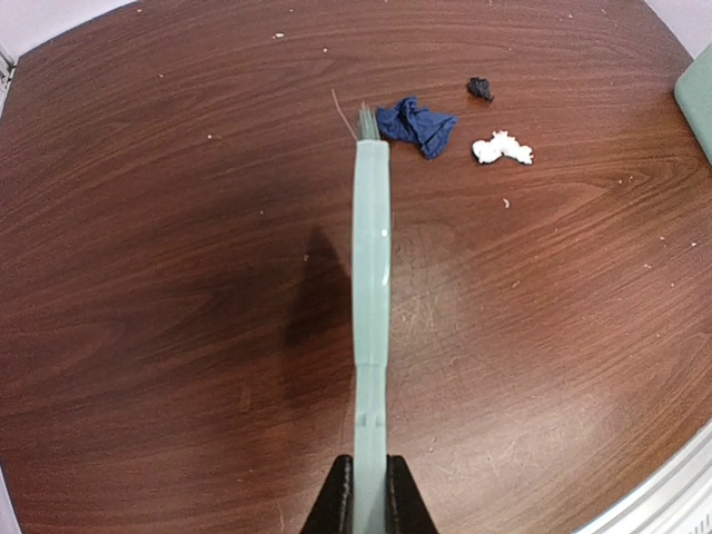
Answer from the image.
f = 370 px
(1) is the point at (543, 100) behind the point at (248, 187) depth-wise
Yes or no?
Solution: Yes.
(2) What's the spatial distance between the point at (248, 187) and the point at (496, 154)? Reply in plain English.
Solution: About 21.0 centimeters.
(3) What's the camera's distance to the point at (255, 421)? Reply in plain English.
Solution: Roughly 23.2 centimeters.
